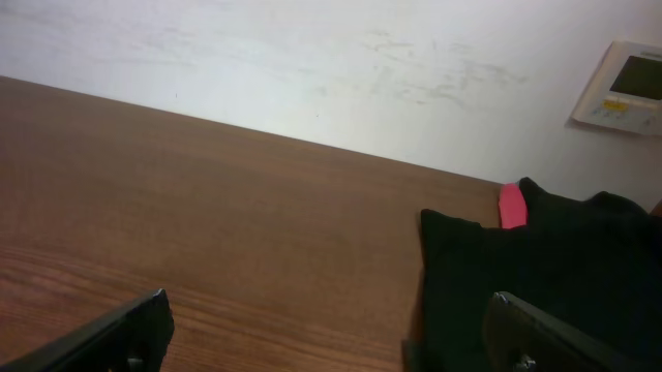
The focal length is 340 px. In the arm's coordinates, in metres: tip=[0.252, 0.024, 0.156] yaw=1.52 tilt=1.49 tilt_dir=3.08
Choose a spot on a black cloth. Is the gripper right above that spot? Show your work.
Black cloth: pixel (575, 261)
Spot straight below the gripper: below the image
Error right in the image ≈ 0.331 m
Error up in the image ≈ 0.245 m
Image right, in the arm's axes = (cos(yaw), sin(yaw)) = (cos(1.52), sin(1.52)) = (0.051, 0.999)
Image up, in the arm's axes = (-sin(yaw), cos(yaw)) = (-0.999, 0.051)
Move = error right * image right + error up * image up = 0.331 * (0.051, 0.999) + 0.245 * (-0.999, 0.051) = (-0.228, 0.343) m
Target = tip + move = (0.252, 0.024) + (-0.228, 0.343) = (0.024, 0.367) m
Distance to move = sqrt((-0.228)^2 + 0.343^2) = 0.412 m
Lined up (within 0.02 m)? 0.412 >= 0.02, so no
